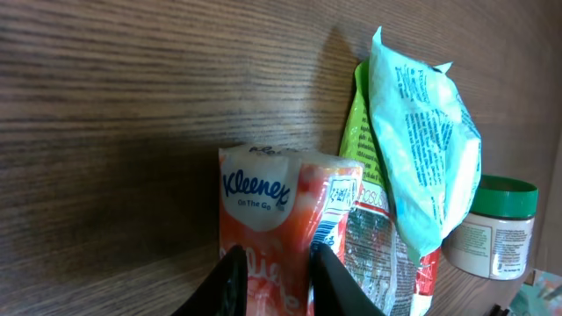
Input: How far to the side of the end effector does the ribbed green lid lie in meters?
Output: Right: 0.190 m
Input: How deep is the ribbed green lid relative to the fingertips, in the gripper's pointing direction in meters?
Output: 0.129 m
